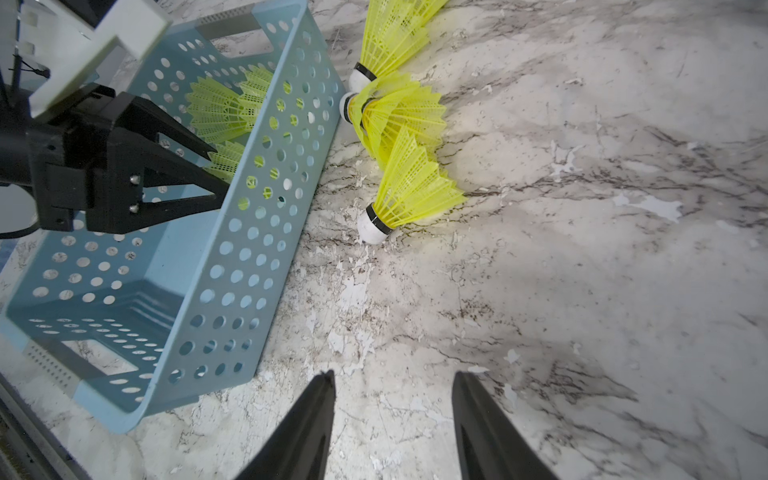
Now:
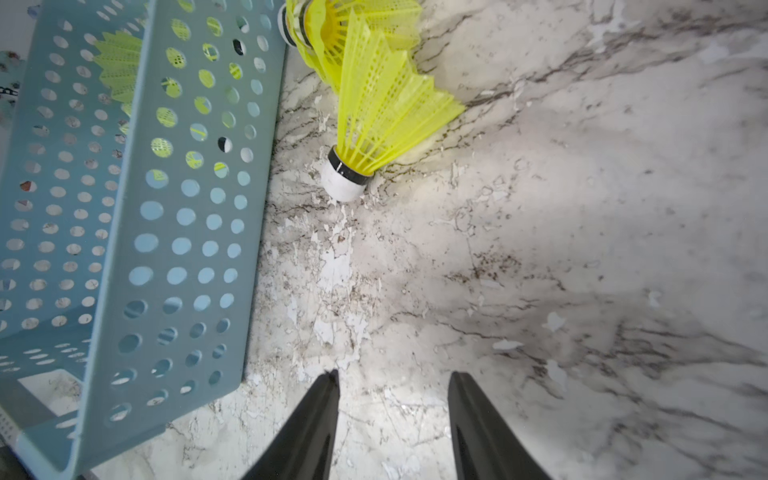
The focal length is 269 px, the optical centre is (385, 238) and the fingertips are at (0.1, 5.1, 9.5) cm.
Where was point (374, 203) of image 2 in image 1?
[392, 248]
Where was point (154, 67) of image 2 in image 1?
[261, 129]
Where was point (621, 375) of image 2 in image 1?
[551, 399]
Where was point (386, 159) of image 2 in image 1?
[408, 220]
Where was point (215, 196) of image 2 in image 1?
[273, 220]
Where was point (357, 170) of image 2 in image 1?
[386, 224]
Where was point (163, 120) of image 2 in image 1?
[257, 163]
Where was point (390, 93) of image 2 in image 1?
[423, 183]
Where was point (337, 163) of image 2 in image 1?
[373, 216]
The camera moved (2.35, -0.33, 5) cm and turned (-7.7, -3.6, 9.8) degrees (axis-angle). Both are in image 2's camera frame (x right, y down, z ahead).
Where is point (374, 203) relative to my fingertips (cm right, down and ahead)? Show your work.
Same point in image 1: (392, 248)
Lens distortion: small
Corrected for the turn = (392, 248) rotated by (7.7, 3.6, -9.8) degrees = (407, 209)
Shift in x = 407 − 374 = 33 px
Pixels from centre = 407 − 385 = 22 px
Depth = (focal length × move right − pixels from centre × move ahead) / shift = (269 × 2.35 − 22 × 5) / 33 = (632.15 − 110) / 33 = 522.15 / 33 = 15.8 cm
Right of the camera ≈ -0.6 cm
Down from the camera ≈ -1.9 cm
From the fingertips = (right, down, depth) − fingertips = (-0.6, -1.9, 15.8) − (0.1, 5.1, 9.5) = (-0.7, -7.0, 6.3) cm
If I closed now, would that point be between the fingertips? no
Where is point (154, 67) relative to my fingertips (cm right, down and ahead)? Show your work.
Same point in image 1: (261, 129)
Lens distortion: small
Corrected for the turn = (261, 129) rotated by (7.7, 3.6, -9.8) degrees = (254, 111)
Shift in x = 254 − 154 = 100 px
Pixels from centre = 254 − 385 = -131 px
Depth = (focal length × move right − pixels from centre × move ahead) / shift = (269 × 2.35 − (-131) × 5) / 100 = (632.15 − (-655)) / 100 = 1287.15 / 100 = 12.9 cm
Right of the camera ≈ -11.1 cm
Down from the camera ≈ -7.7 cm
From the fingertips = (right, down, depth) − fingertips = (-11.1, -7.7, 12.9) − (0.1, 5.1, 9.5) = (-11.2, -12.8, 3.4) cm
If I closed now, would that point be between the fingertips? no
